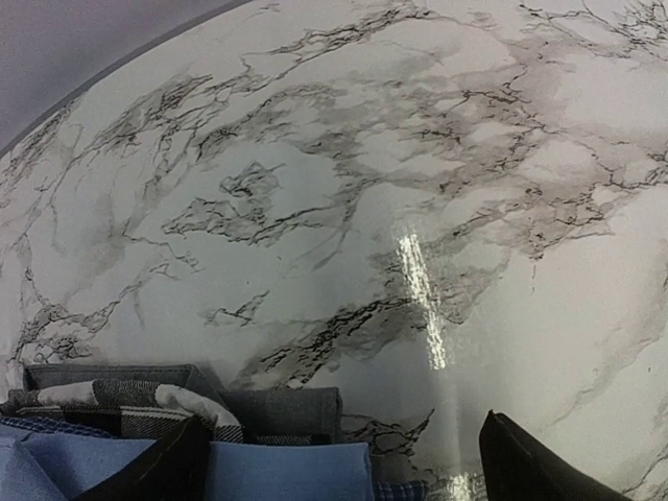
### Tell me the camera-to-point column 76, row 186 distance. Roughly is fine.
The depth is 20 cm.

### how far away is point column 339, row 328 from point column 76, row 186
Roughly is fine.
I get 21 cm.

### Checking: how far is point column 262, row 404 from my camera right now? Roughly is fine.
14 cm from the camera.

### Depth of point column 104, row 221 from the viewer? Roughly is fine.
Estimated at 19 cm.

